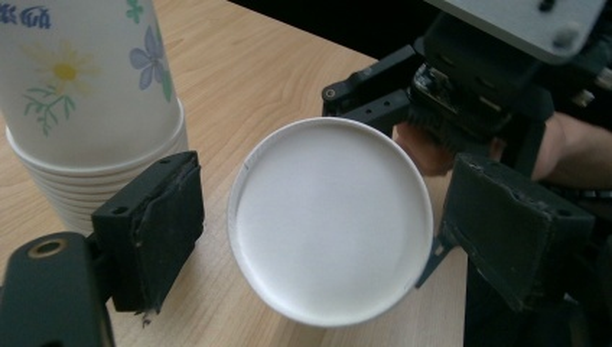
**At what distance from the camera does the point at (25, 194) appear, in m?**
About 0.220m

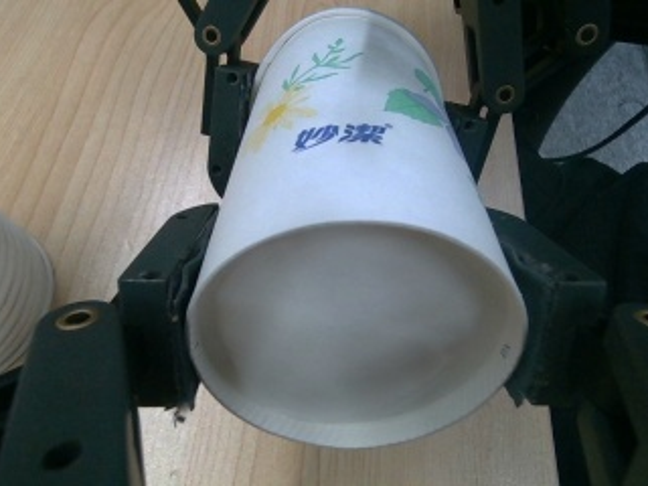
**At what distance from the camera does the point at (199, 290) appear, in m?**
About 0.068m

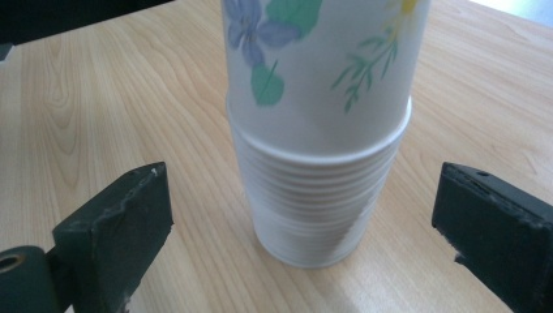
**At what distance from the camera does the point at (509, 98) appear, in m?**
About 0.248m

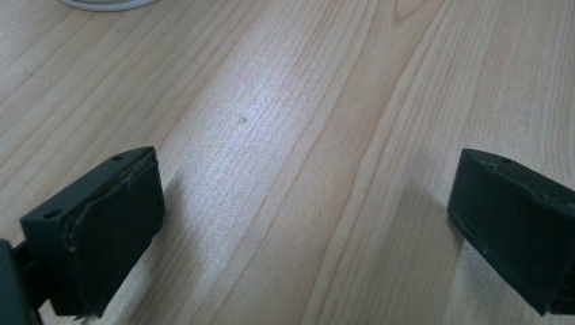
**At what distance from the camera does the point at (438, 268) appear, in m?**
About 0.090m

